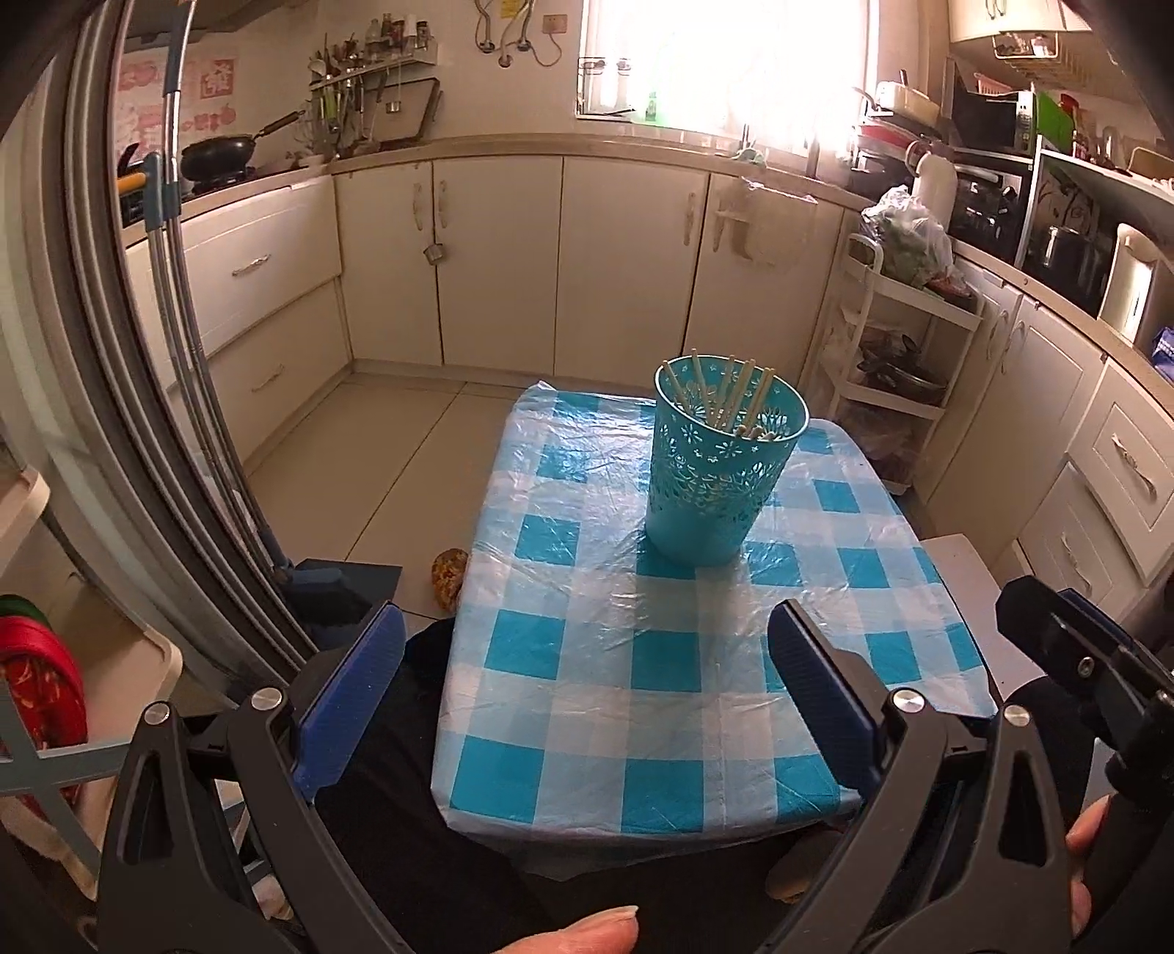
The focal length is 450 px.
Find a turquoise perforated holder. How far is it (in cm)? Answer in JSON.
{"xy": [716, 485], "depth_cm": 33.2}
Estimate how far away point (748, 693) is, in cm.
30.5
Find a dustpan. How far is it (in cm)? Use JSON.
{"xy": [338, 588], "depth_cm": 57.6}
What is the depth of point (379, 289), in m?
1.226
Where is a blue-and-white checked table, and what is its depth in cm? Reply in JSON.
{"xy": [661, 698], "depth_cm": 30.3}
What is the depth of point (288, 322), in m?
1.031
